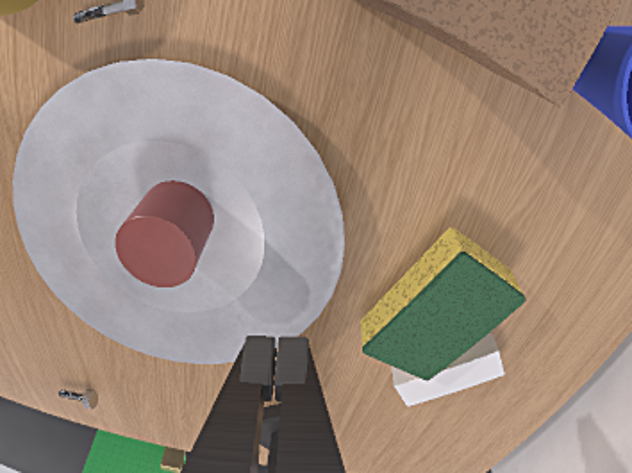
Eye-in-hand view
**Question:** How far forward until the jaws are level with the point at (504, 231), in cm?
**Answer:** 14.7 cm or so.

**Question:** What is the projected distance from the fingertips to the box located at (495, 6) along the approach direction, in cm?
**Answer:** 6.4 cm more.

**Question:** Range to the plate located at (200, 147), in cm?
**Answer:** Looks like 22.9 cm.

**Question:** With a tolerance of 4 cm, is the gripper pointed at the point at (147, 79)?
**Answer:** No

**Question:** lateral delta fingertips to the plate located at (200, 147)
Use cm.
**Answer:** For the plate located at (200, 147): 5.9 cm to the left.

